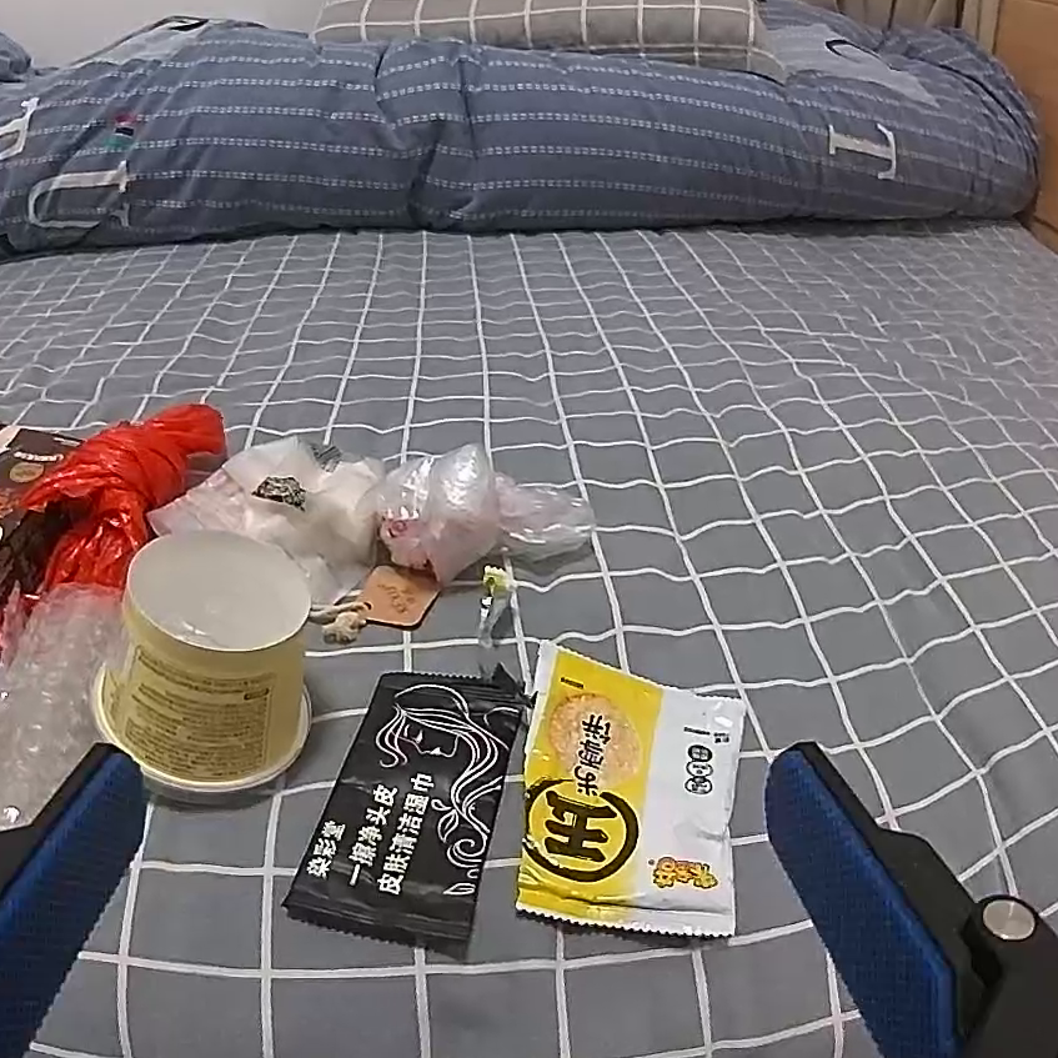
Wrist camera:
**Question:** If image x increased to the left instead, would the x of the yellow packet seen at 626,805 minus the x of the black sachet seen at 414,811 be negative or positive?
a: negative b: positive
**Answer:** a: negative

**Question:** Would 'it's to the right of the yellow packet seen at 626,805' be a correct hint for locating the black sachet seen at 414,811 in this photo?
a: yes b: no
**Answer:** b: no

